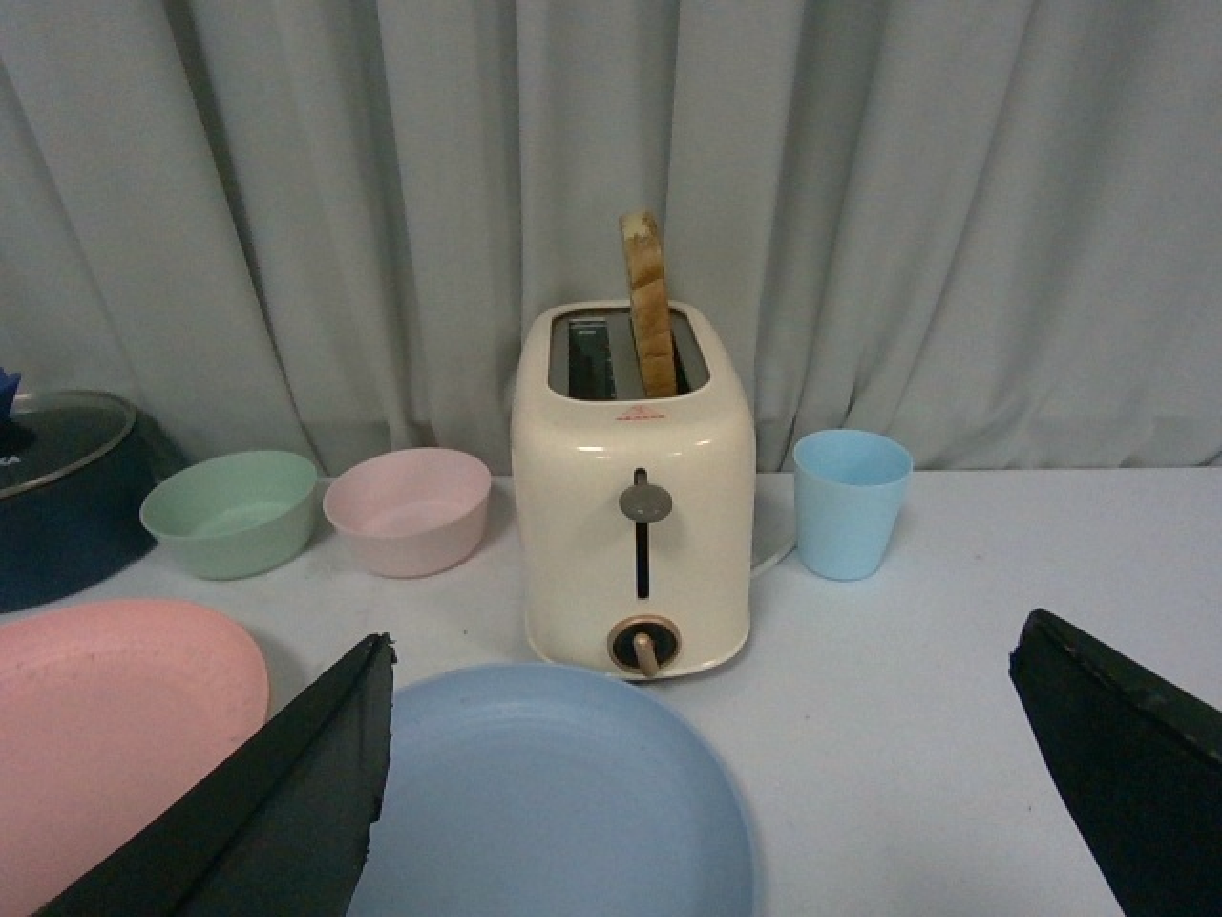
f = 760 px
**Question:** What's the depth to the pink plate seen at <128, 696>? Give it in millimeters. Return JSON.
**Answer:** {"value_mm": 432}

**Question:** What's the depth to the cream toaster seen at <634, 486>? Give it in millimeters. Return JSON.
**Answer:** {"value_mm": 352}

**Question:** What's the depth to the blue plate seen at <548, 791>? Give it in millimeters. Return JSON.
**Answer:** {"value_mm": 371}

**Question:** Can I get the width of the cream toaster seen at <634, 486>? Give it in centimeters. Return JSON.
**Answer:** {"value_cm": 12}

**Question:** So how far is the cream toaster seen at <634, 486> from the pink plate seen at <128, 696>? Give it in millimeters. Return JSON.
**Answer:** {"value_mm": 323}

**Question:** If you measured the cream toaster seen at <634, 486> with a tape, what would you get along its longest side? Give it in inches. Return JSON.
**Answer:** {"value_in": 7}

